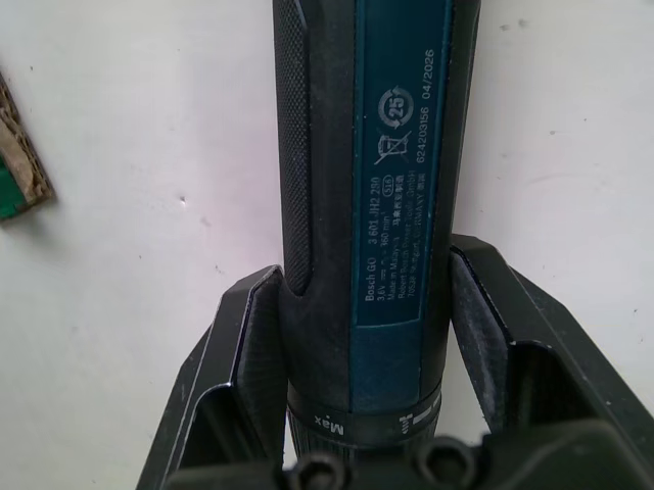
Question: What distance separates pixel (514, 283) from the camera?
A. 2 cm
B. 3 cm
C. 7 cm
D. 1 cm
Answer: C

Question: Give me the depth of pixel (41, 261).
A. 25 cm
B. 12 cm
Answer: B

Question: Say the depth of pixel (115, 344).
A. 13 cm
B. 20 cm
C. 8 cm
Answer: A

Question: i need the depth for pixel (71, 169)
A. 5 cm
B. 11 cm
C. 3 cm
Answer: B

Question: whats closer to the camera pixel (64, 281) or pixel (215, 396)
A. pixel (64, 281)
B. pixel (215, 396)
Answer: B

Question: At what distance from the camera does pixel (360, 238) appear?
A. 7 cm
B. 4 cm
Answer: A

